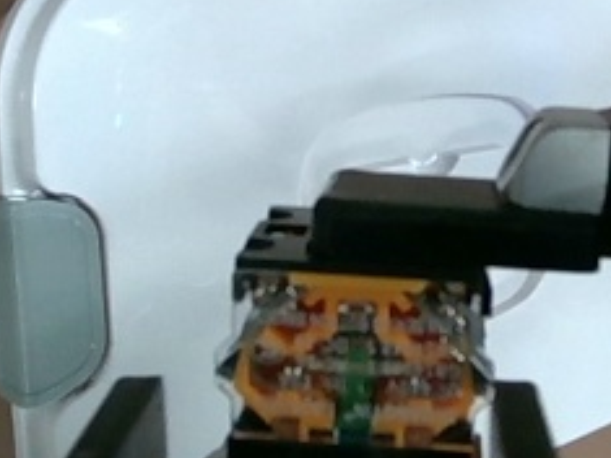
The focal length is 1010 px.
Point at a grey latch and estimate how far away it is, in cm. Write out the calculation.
Position in the image: (42, 243)
Opposite edges: (37, 199), (55, 396)
Size in pixels = √((55 − 37)² + (396 − 199)²) = 198 px
Actual size ≈ 6.3 cm
Depth = focal length × actual size / size in pixels = 1010 × 6.3 / 198 = 32.1 cm
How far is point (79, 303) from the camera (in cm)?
31.7
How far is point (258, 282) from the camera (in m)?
0.170
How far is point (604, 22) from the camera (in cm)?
45.8
